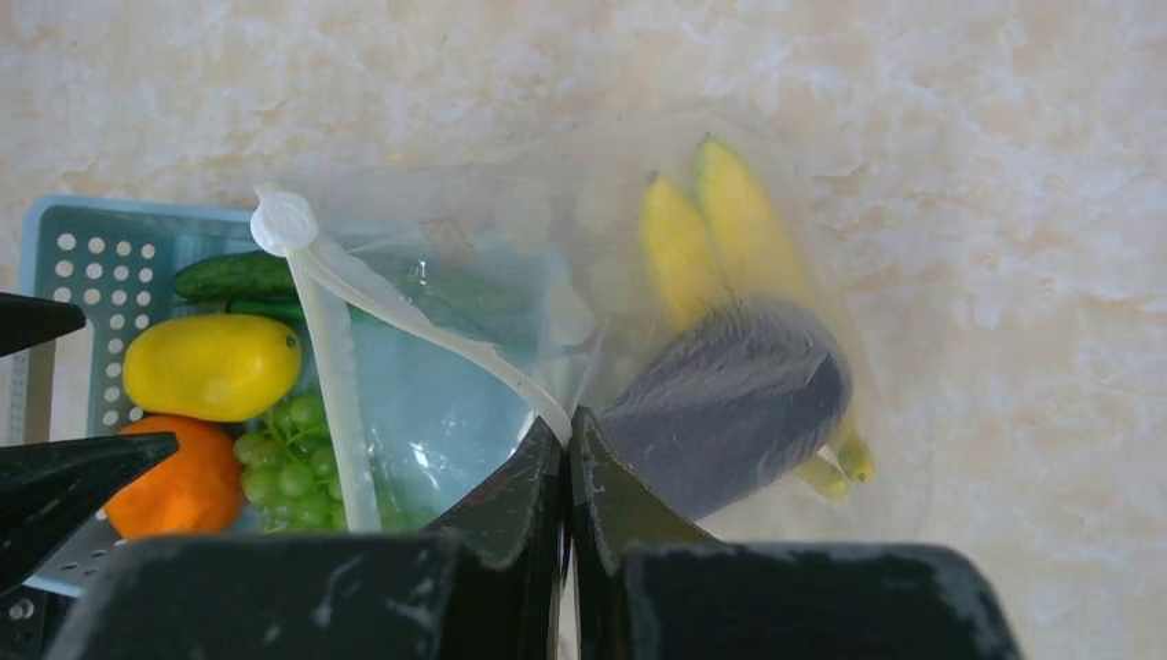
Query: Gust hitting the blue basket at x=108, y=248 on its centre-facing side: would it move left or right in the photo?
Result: left
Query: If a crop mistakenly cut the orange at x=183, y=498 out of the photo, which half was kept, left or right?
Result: right
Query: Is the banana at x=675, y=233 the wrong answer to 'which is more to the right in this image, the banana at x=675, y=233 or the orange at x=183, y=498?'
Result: no
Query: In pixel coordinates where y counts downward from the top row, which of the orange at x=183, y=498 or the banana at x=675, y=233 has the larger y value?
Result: the orange
